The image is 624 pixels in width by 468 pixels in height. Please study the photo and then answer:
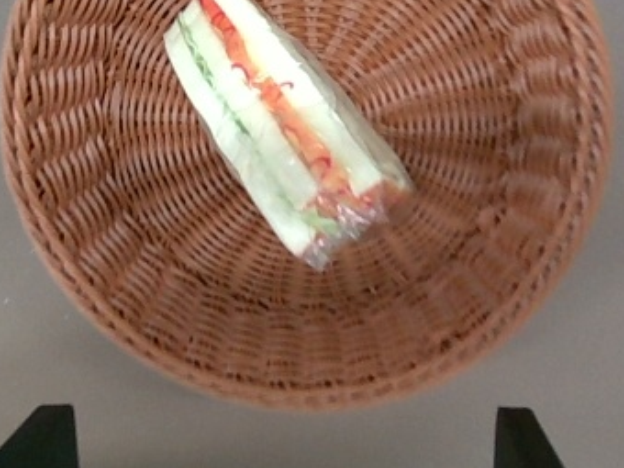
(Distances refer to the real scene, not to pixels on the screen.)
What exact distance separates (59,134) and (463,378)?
269mm

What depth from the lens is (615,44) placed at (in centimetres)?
37.0

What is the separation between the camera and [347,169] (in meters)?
0.273

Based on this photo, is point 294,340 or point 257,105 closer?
point 257,105

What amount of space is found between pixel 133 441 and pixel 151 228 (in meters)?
0.145

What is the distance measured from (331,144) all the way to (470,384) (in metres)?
0.221

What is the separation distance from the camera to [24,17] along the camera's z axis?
32.7 cm

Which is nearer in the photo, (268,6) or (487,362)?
(268,6)

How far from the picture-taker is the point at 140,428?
1.488 ft

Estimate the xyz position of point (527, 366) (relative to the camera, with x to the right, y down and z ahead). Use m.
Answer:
(0.131, 0.080, 0.430)

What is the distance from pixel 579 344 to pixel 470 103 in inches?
6.47

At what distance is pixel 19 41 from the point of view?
331 millimetres

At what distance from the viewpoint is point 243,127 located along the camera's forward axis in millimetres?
303

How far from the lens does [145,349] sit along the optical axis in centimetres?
37.7

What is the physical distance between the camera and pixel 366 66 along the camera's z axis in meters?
0.362

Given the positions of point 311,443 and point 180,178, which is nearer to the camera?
point 180,178

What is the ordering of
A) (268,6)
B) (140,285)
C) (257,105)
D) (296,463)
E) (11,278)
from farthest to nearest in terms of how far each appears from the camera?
(296,463) > (11,278) > (140,285) > (268,6) > (257,105)

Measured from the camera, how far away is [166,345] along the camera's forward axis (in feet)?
1.255

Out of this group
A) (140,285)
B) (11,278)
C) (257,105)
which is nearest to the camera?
(257,105)

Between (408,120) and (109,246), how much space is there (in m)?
0.173

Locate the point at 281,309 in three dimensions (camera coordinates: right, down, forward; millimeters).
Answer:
(-17, 43, 413)

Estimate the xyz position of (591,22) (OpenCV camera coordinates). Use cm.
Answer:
(12.7, -9.6, 31.2)

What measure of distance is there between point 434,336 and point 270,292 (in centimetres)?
9.5
